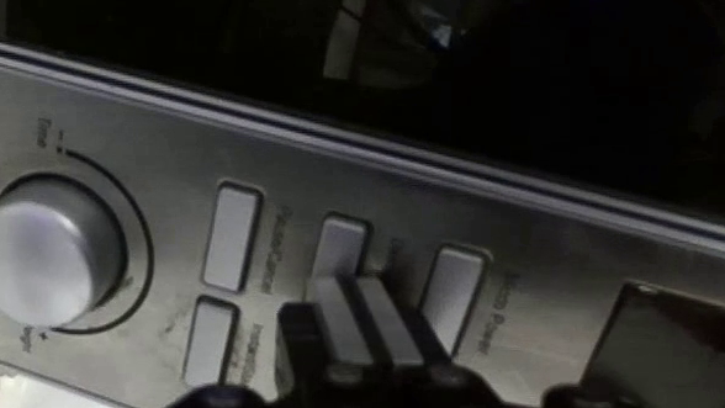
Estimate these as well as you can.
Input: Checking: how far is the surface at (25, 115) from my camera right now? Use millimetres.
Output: About 181 mm.
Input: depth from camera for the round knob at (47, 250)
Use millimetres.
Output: I'd say 181 mm.
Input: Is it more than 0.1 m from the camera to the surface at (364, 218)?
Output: yes
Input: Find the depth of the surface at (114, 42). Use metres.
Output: The surface at (114, 42) sits about 0.173 m away.
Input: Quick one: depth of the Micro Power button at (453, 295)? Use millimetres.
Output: The camera is 176 mm from the Micro Power button at (453, 295).
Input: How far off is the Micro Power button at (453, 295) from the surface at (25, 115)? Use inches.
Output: Around 3.7 in, point to point.
